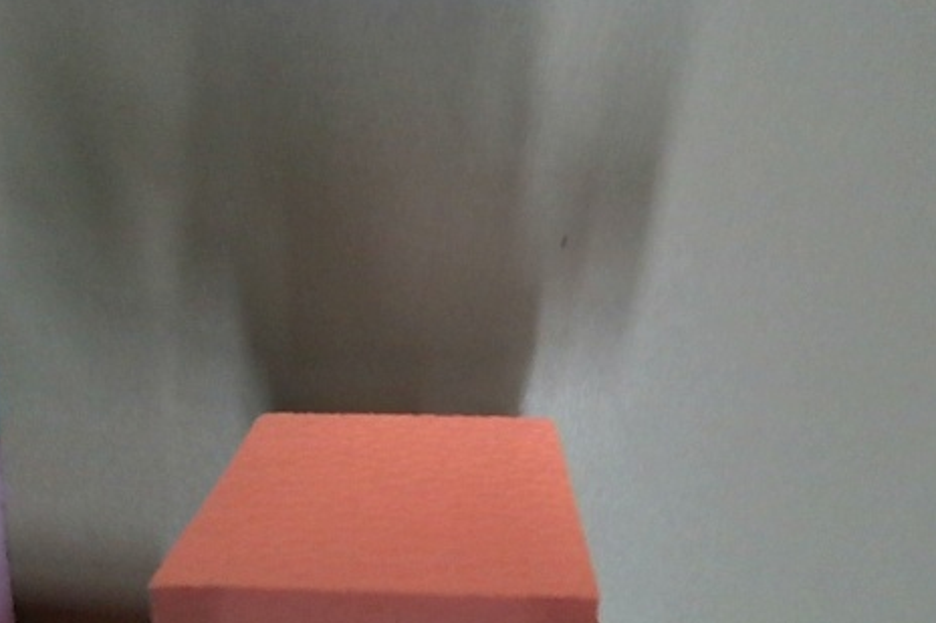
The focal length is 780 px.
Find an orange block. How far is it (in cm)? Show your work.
Pixel: (374, 601)
Opposite edges: (152, 605), (596, 605)
Span in the image = 596 - 152 = 444 px
Actual span ≈ 5.8 cm
Distance from the camera = focal length · actual span / span in the image = 780 · 5.8 / 444 = 10.2 cm
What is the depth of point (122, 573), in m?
0.209
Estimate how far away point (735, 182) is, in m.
0.175
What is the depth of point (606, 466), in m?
0.200
